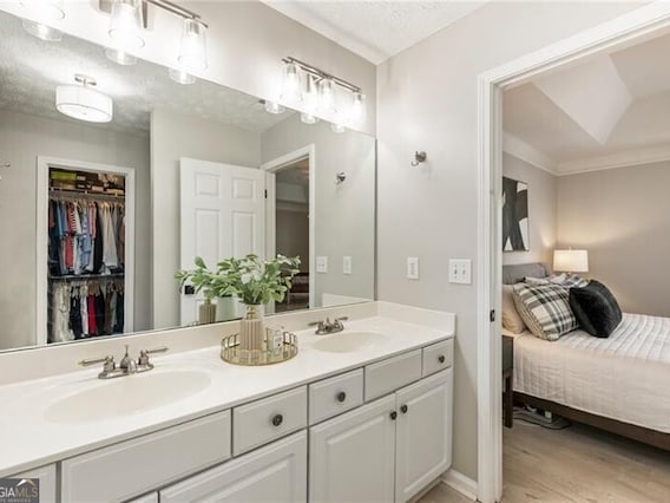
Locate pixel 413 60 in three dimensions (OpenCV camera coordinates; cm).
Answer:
(46, -110, 199)

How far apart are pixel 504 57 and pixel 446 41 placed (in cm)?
37

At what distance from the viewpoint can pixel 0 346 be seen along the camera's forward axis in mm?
1133

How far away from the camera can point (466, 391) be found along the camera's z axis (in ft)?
5.77

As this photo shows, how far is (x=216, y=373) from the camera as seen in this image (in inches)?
48.1

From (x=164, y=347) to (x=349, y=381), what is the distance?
751 mm

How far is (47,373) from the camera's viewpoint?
46.3 inches

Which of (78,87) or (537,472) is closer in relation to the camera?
(78,87)

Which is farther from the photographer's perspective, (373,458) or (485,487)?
(485,487)

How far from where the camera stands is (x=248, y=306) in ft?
4.64

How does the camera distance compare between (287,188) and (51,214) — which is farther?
(287,188)

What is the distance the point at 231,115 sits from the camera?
5.41ft

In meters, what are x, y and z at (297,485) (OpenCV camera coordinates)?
(-0.12, 0.79, 1.17)

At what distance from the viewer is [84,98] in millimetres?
1272

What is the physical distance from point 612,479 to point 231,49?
298 cm

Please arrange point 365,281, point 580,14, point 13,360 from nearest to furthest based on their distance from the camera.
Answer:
1. point 13,360
2. point 580,14
3. point 365,281

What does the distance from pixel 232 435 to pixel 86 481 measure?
1.13 ft

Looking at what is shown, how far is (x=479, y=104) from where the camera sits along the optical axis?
1671 millimetres

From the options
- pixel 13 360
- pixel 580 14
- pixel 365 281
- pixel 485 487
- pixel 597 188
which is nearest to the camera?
pixel 13 360

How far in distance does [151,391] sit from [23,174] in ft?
2.81

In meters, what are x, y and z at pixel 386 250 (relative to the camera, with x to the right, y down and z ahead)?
(0.32, 0.00, 2.15)

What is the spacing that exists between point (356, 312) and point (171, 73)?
152 centimetres

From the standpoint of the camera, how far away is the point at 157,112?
4.78 feet
